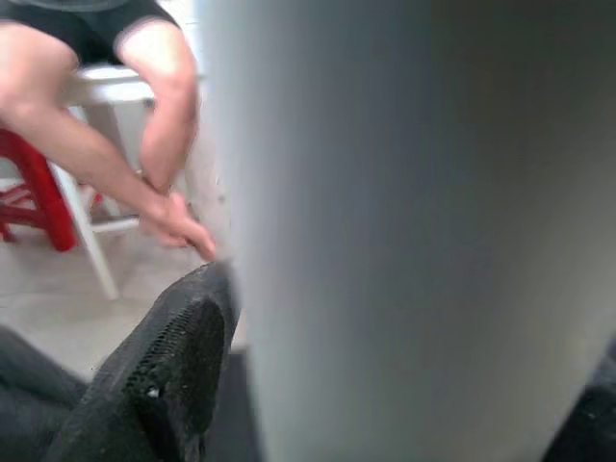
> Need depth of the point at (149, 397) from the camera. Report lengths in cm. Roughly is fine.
From where the picture was taken, the point at (149, 397) is about 6 centimetres away.
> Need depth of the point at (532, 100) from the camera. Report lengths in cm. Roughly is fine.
From where the picture was taken, the point at (532, 100) is about 4 centimetres away.
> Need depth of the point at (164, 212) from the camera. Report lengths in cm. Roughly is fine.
From where the picture was taken, the point at (164, 212) is about 87 centimetres away.
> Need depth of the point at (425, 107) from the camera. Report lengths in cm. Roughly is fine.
From where the picture was taken, the point at (425, 107) is about 5 centimetres away.
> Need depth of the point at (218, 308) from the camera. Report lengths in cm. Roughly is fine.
From where the picture was taken, the point at (218, 308) is about 8 centimetres away.
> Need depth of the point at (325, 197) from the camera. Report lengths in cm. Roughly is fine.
From where the picture was taken, the point at (325, 197) is about 5 centimetres away.
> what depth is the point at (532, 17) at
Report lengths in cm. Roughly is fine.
The z-distance from the camera to the point at (532, 17) is 4 centimetres.
